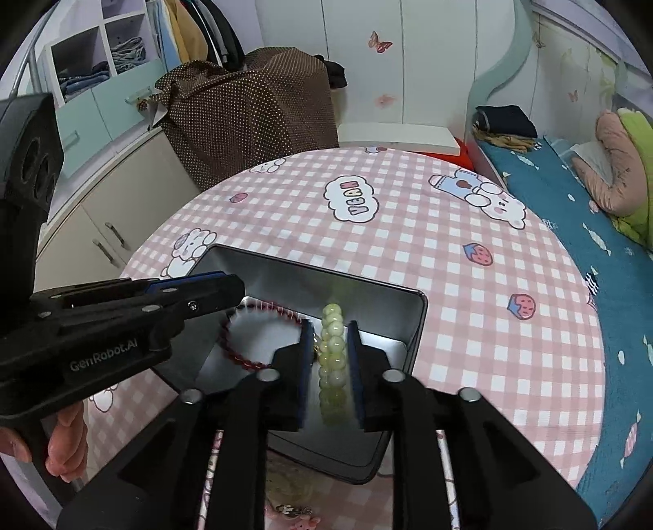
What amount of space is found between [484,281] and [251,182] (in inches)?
12.73

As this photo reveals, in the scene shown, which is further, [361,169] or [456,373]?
[361,169]

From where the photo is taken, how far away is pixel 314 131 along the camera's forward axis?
861 mm

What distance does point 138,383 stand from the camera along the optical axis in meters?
0.165

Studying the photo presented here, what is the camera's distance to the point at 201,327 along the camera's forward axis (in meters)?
0.166

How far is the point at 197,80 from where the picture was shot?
0.631 meters

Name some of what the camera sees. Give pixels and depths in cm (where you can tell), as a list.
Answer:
- red bracelet (249, 338)
- green bead bracelet (333, 351)
- metal tin (416, 338): 10.5 cm

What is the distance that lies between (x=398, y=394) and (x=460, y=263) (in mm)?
174

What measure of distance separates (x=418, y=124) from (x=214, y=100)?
3.591 ft

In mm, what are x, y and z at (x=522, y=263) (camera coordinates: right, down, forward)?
(193, -2, 193)

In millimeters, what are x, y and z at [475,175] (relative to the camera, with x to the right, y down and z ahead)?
(206, -125, 289)

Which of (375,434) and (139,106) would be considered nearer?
(375,434)

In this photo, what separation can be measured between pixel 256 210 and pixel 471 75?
1383 mm

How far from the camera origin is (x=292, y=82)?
0.657 m

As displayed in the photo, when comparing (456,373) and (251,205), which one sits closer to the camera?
(456,373)

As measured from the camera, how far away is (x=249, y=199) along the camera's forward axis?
1.035ft

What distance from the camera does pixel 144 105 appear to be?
607mm

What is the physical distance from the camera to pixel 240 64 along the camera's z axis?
3.095 feet
